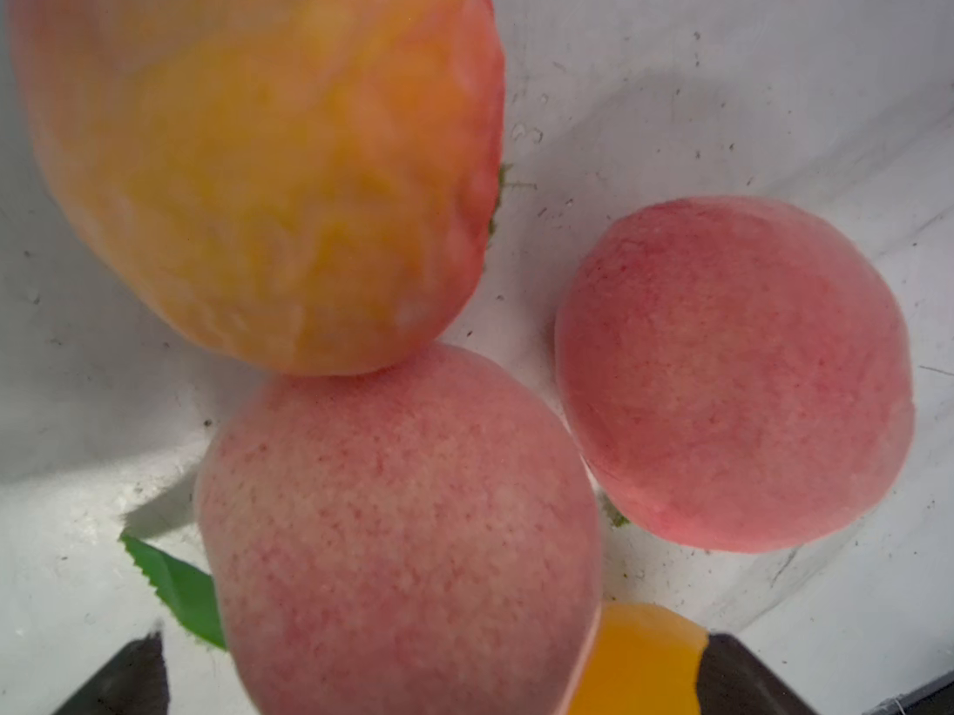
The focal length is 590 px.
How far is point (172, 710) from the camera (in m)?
0.150
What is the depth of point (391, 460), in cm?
8.8
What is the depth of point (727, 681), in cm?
7.9
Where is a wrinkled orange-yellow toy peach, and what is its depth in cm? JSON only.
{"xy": [253, 19], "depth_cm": 6.4}
